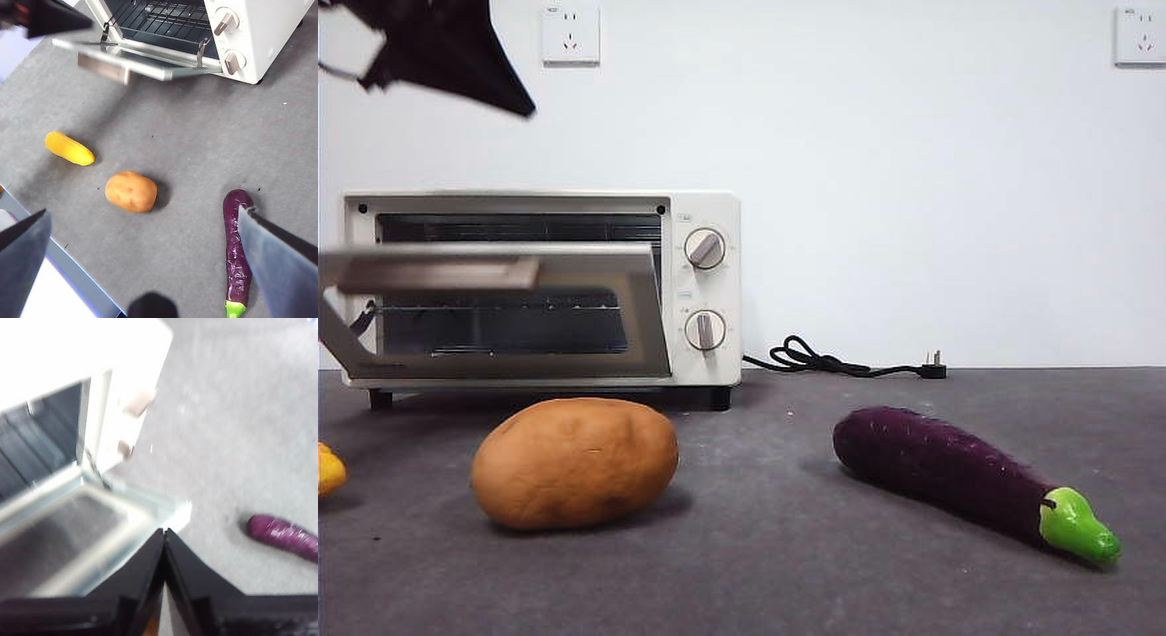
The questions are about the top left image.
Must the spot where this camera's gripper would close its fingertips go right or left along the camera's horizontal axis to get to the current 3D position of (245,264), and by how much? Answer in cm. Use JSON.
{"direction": "right", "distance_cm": 11.0}

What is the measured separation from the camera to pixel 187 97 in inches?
22.50

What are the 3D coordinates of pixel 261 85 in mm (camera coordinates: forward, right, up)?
(525, 178, 127)

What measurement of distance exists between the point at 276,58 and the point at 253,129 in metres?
0.15

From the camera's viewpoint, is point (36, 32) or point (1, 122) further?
point (1, 122)

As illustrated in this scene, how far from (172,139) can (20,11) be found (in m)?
0.30

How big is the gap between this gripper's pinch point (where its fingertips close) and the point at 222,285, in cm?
31.2

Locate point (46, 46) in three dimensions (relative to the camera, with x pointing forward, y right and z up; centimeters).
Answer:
(84.3, -32.2, 32.0)

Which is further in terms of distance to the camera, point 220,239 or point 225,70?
point 225,70

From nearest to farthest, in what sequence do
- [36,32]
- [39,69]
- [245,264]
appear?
[245,264], [36,32], [39,69]

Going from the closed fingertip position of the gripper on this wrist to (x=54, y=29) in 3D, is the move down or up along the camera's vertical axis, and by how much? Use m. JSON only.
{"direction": "up", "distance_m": 0.202}

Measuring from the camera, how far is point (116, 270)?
1.501 feet

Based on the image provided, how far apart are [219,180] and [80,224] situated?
9.87 inches

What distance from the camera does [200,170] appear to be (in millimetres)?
490

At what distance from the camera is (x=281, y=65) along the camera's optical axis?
0.53 m

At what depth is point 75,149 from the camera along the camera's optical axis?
1.848 feet

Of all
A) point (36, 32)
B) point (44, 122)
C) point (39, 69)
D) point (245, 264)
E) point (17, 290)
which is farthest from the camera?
point (39, 69)

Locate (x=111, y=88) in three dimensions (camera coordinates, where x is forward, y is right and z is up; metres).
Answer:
(0.659, -0.105, 0.155)

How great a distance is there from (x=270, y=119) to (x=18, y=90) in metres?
0.64

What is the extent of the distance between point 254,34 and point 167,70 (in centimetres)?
13.5

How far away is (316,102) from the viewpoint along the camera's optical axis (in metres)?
0.47

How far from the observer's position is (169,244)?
0.45 m

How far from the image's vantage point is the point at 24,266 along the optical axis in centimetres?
10.2

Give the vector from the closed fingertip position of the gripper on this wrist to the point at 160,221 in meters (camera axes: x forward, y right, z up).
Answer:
(0.338, 0.006, -0.073)

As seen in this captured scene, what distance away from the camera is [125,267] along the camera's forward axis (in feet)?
1.49

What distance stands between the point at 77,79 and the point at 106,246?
42.7 centimetres

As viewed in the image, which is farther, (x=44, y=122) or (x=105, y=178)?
(x=44, y=122)
